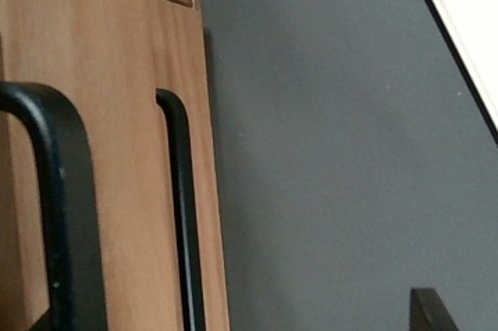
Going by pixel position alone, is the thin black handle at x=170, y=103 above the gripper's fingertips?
yes

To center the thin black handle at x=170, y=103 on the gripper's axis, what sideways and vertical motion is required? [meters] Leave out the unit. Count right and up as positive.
(-0.047, 0.043)

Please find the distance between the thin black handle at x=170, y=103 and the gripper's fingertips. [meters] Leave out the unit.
0.142

